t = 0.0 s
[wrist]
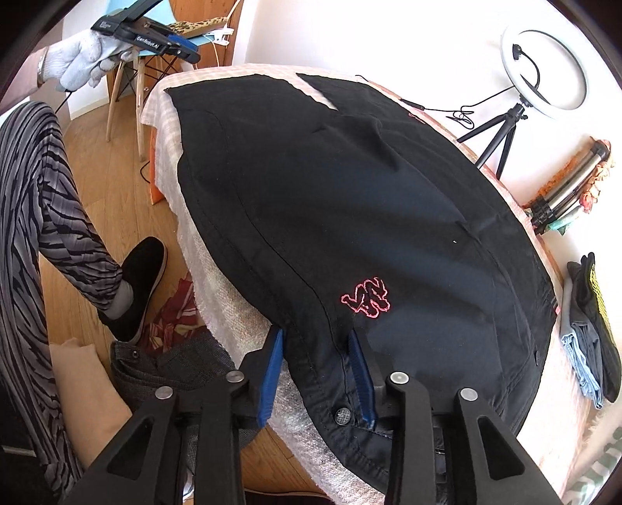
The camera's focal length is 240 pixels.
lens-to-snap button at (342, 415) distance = 0.104 m.
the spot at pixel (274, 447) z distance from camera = 0.378 m.
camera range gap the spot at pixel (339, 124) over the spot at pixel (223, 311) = 0.090 m.
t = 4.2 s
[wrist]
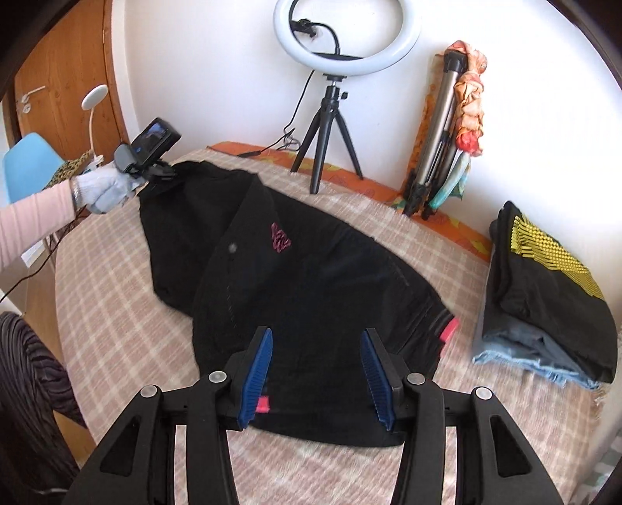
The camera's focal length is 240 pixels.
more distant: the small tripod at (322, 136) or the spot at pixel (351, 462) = The small tripod at (322, 136).
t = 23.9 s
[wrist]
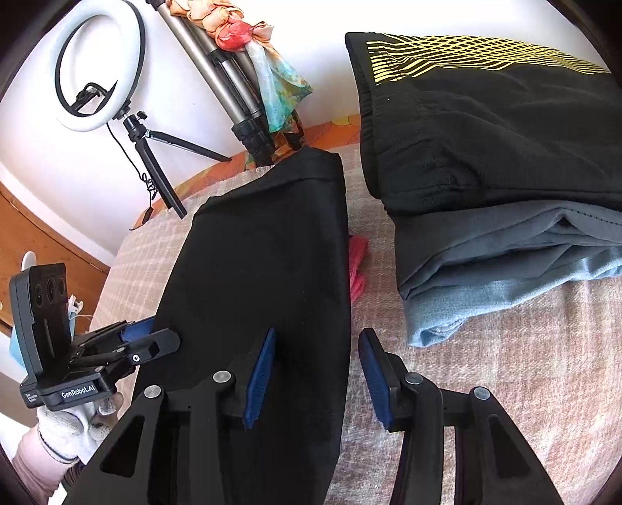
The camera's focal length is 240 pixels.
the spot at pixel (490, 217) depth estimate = 0.061 m.
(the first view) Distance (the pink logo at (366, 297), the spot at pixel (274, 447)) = 0.431 m.
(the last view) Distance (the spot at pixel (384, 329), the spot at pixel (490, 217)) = 0.087 m.
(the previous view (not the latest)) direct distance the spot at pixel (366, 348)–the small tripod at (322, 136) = 0.383 m.
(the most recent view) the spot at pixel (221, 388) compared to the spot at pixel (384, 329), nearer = The spot at pixel (221, 388).
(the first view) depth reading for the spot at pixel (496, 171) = 0.439 m.
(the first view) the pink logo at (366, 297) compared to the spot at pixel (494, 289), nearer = The pink logo at (366, 297).
